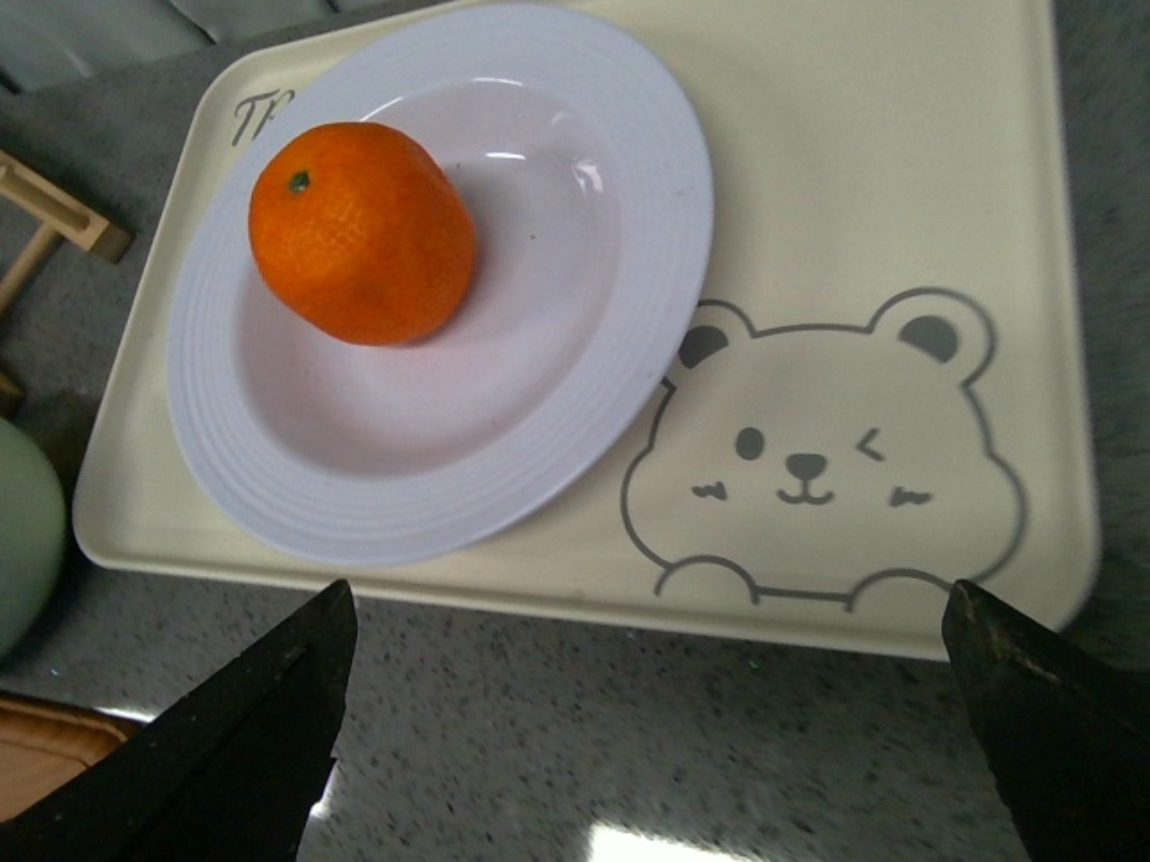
- the orange measured width: 8 cm
- measured depth of the orange: 22 cm
